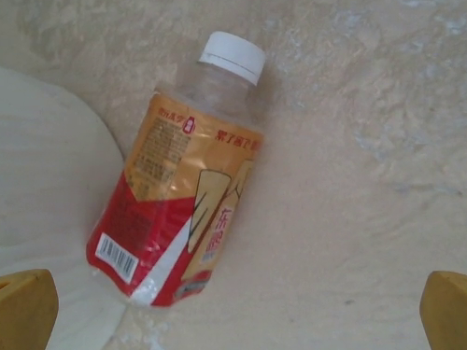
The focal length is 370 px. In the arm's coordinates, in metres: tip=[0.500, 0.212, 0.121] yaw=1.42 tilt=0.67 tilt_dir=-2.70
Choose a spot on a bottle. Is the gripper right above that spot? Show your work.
Bottle: at (187, 214)
Where the gripper would land: (322, 235)
Gap right in the image: about -0.047 m
Gap up in the image: about 0.013 m
Image right, in the arm's axes = (cos(yaw), sin(yaw)) = (cos(1.42), sin(1.42)) = (0.150, 0.989)
Image up, in the arm's axes = (-sin(yaw), cos(yaw)) = (-0.989, 0.150)
Move = gap right * image right + gap up * image up = -0.047 * (0.150, 0.989) + 0.013 * (-0.989, 0.150) = (-0.020, -0.045) m
Target = tip + move = (0.500, 0.212) + (-0.020, -0.045) = (0.480, 0.167) m
Length of the move = sqrt((-0.020)^2 + (-0.045)^2) = 0.049 m
Lined up (within 0.02 m)? 0.049 >= 0.02, so no
